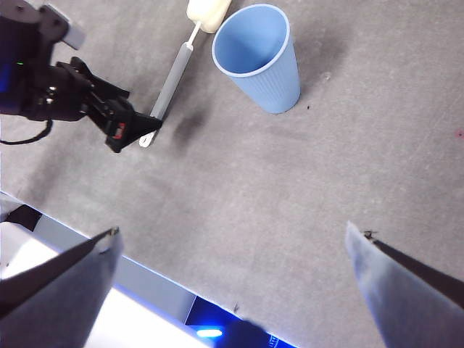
the blue ribbed cup from fingertips, gripper axes = right by 2 cm / up by 7 cm / forward by 29 cm
